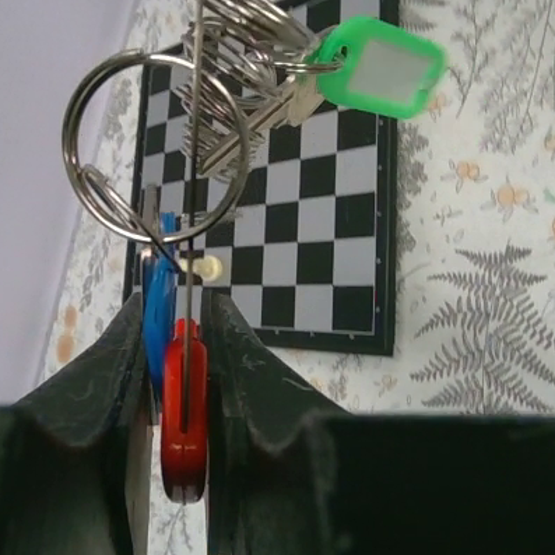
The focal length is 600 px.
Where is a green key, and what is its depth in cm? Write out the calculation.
Position in the image: (383, 83)
Edge pixels: (357, 108), (393, 25)
Size in the image = √((393 − 357)² + (108 − 25)²) = 90 px
Real size ≈ 2.2 cm
Depth = focal length × real size / size in the image = 600 × 2.2 / 90 = 14.7 cm
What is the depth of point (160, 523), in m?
0.585
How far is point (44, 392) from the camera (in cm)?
8.5
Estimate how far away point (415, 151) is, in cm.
45.6
